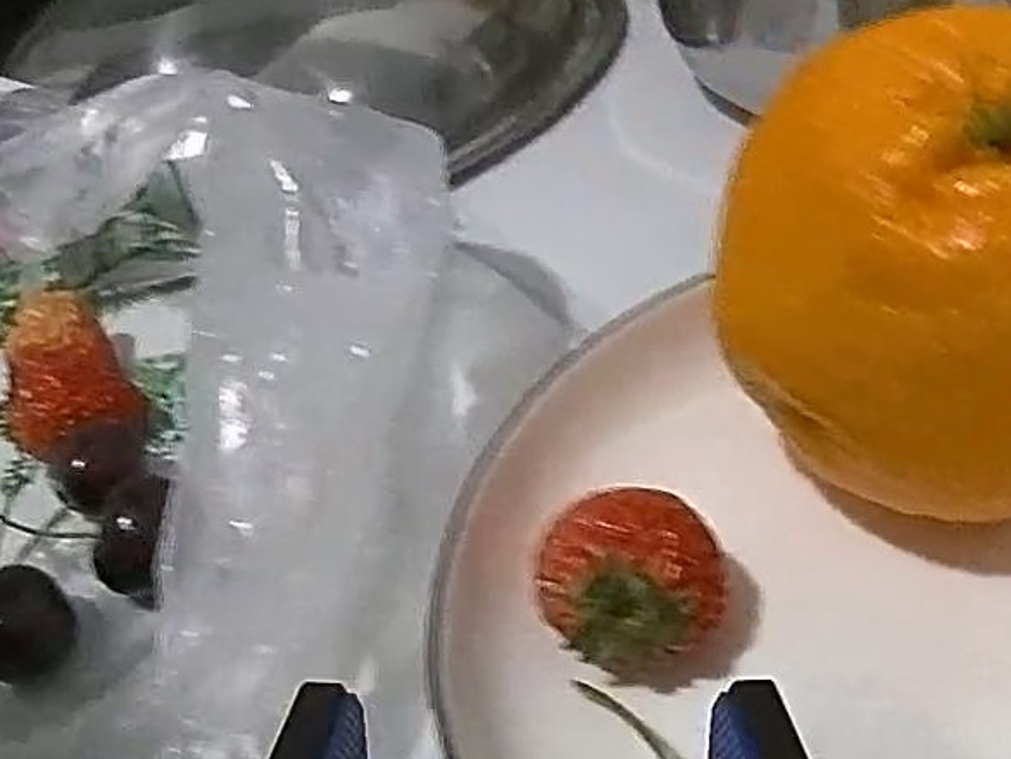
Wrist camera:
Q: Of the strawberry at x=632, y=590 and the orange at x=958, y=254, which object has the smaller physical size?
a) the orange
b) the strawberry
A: b
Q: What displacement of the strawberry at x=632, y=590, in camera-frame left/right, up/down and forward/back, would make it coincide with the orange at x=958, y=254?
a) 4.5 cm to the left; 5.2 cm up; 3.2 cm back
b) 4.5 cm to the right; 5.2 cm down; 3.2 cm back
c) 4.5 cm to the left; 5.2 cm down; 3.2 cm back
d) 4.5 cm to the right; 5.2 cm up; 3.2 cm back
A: d
